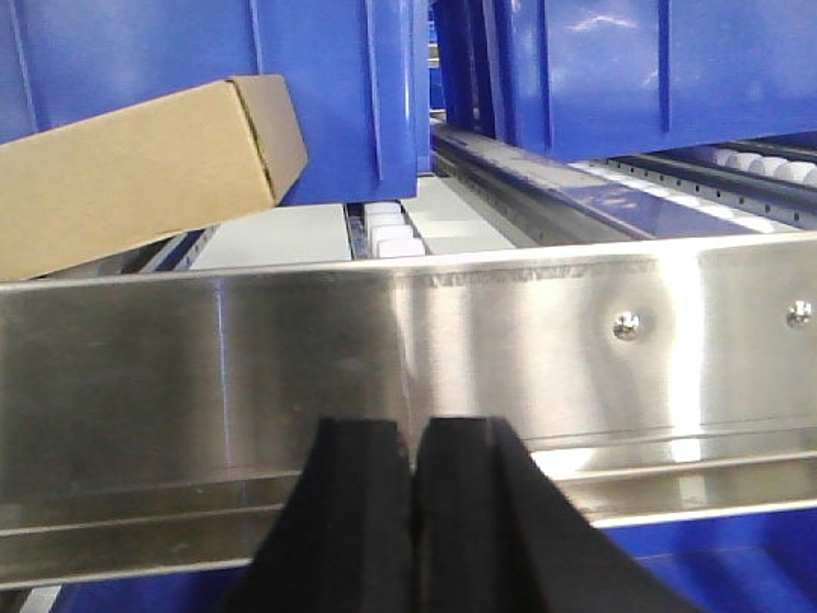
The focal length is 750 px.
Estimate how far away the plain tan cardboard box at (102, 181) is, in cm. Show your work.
True size ≈ 4.9 cm
Opposite edges: (85, 121), (123, 250)
Size in pixels = sqrt((123 - 85)^2 + (250 - 121)^2) = 134 px
Depth = focal length * true size / size in pixels = 750 * 4.9 / 134 = 27.4 cm
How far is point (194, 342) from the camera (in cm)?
21.5
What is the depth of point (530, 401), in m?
0.229
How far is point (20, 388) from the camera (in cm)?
21.4
